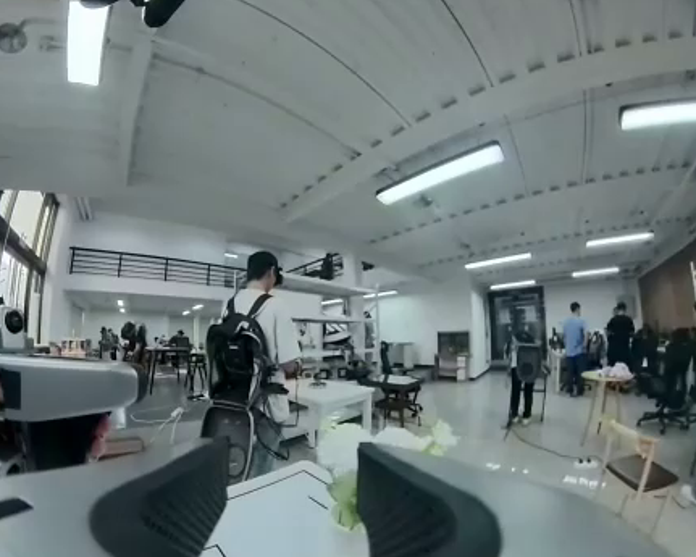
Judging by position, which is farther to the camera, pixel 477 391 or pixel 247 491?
pixel 477 391

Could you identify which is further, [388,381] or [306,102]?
[388,381]

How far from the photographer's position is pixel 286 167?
247.1 centimetres

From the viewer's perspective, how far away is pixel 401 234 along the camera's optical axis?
4.37 meters

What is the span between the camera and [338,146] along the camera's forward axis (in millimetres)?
2259

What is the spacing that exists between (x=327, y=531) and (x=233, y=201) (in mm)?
3160

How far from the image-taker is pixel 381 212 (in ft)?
11.84

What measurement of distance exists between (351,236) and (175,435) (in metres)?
3.89

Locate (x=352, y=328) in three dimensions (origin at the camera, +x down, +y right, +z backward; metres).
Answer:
(0.757, 0.085, -3.691)

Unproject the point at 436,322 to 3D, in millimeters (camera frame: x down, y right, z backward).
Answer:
(1056, 2280, -6164)

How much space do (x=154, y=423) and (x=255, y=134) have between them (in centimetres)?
302.3

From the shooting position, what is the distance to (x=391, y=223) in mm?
3983

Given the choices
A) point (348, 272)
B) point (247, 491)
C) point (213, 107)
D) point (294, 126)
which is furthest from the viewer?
point (348, 272)

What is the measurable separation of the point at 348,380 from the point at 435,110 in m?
3.08

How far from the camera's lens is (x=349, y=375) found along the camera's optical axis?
3.10 meters

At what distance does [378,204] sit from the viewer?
11.100ft

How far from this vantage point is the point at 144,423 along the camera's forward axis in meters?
1.66

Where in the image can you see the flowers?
(343, 456)
